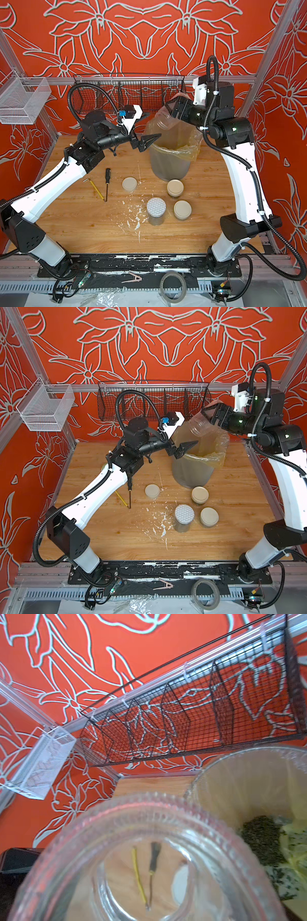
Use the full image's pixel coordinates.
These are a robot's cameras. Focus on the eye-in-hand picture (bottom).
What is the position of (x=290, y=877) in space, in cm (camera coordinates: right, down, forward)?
(30.9, 23.2, 40.2)

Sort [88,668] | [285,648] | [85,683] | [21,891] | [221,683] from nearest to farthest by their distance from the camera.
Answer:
[21,891], [285,648], [221,683], [88,668], [85,683]

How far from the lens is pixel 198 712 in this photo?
0.491m

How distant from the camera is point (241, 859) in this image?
68 millimetres

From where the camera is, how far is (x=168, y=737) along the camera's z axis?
0.613m

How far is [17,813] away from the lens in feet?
2.142

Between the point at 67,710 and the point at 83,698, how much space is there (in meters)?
0.132

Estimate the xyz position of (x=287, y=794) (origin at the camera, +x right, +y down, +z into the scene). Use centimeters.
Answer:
(26.4, 4.9, 34.8)

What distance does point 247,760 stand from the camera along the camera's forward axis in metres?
0.334

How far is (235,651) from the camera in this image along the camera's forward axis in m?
0.316

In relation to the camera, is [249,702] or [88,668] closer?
[249,702]

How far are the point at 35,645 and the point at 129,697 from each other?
0.926ft

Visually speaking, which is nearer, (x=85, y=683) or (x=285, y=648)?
(x=285, y=648)

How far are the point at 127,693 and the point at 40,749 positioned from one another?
1.268 ft

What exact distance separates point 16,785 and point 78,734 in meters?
0.318

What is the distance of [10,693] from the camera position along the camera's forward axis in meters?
0.641

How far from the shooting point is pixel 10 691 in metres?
0.638

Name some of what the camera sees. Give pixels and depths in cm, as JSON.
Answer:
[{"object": "yellowish liner", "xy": [301, 789], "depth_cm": 30.3}]
